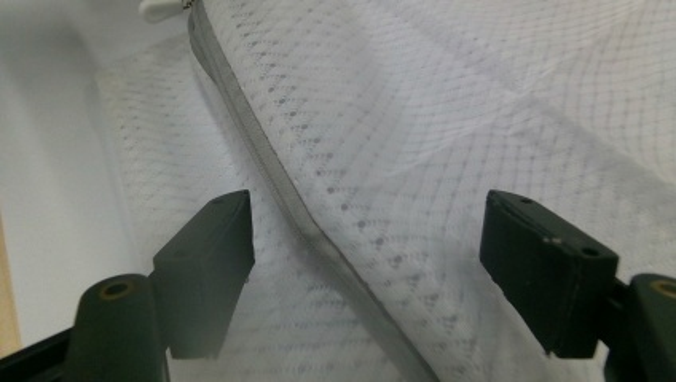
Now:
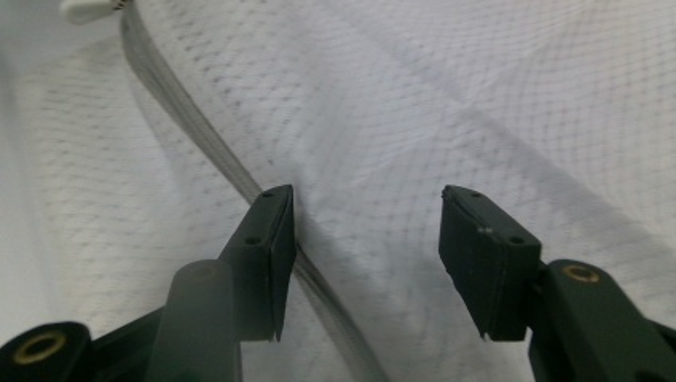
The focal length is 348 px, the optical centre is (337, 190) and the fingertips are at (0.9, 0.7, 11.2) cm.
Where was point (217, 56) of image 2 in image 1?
[275, 54]
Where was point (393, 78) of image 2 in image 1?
[446, 70]
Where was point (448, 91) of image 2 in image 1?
[504, 81]
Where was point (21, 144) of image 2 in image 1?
[106, 131]
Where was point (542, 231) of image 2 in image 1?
[605, 219]
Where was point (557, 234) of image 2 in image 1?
[621, 223]
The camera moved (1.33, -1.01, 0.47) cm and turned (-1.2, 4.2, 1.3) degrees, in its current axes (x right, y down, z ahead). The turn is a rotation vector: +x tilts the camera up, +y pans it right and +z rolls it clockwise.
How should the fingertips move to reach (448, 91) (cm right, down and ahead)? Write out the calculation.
Match in image 1: (504, 81)
Lens distortion: small
Corrected for the turn = (504, 81) rotated by (1.2, -4.2, -1.3) degrees = (472, 73)
Parallax in x = 472 − 448 = 24 px
Pixels from centre = 472 − 337 = 135 px
Depth = (focal length × move right − pixels from centre × move ahead) / parallax = (348 × 1.33 − 135 × 0.47) / 24 = (462.84 − 63.45) / 24 = 399.39 / 24 = 16.6 cm
Right of the camera = (x − centre x) × depth / focal length = (448 − 337) × 16.6 / 348 = 5.3 cm
Down from the camera = (y − centre y) × depth / focal length = (91 − 190) × 16.6 / 348 = -4.7 cm
From the fingertips = (right, down, depth) − fingertips = (5.3, -4.7, 16.6) − (0.9, 0.7, 11.2) = (4.4, -5.4, 5.4) cm
Between the fingers? no
